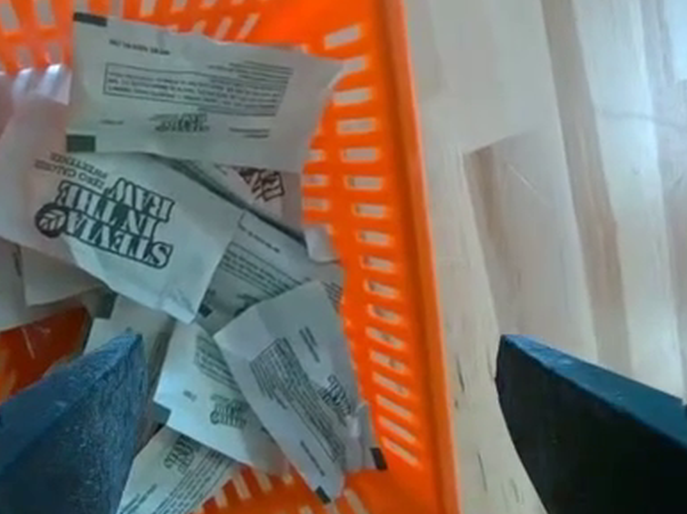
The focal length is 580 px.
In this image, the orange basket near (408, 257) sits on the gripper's right.
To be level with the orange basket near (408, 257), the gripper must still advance 1.4 inches.
